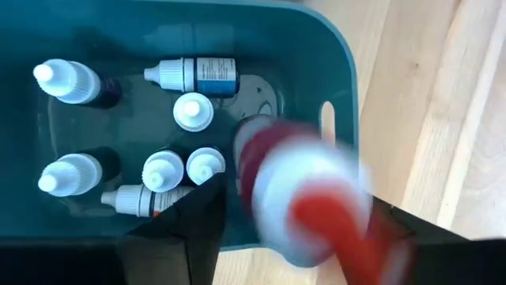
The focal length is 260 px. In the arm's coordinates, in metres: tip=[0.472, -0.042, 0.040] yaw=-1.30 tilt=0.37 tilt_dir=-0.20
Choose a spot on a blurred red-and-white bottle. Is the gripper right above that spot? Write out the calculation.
Blurred red-and-white bottle: at (311, 197)
Spot straight below the gripper: (276, 185)
Error right in the picture ≈ -0.004 m
Error up in the picture ≈ 0.005 m (measured parallel to the ground, though from here the point appears below the landing spot)
Picture right, in the arm's axes = (cos(yaw), sin(yaw)) = (cos(-1.30), sin(-1.30)) = (0.267, -0.964)
Picture up, in the arm's axes = (-sin(yaw), cos(yaw)) = (0.964, 0.267)
Move = error right × picture right + error up × picture up = -0.004 × (0.267, -0.964) + 0.005 × (0.964, 0.267) = (0.004, 0.005) m
New position = tip + move = (0.472, -0.042) + (0.004, 0.005) = (0.476, -0.037) m
Length of the move = √(0.004² + 0.005²) = 0.006 m
Lined up (within 0.02 m)? 0.006 < 0.02, so yes
